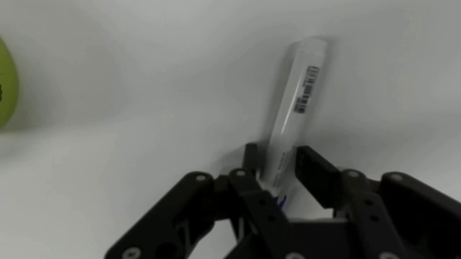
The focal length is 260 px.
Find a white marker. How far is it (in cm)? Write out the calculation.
Pixel: (309, 57)
Edges: (277, 115), (305, 123)
Span in the image = √((305 - 277)² + (123 - 115)²) = 29 px
Actual span ≈ 1.7 cm
Distance = focal length · actual span / span in the image = 260 · 1.7 / 29 = 15.2 cm
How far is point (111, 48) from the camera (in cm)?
15.0
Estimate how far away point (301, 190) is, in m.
0.179
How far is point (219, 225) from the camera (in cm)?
18.9
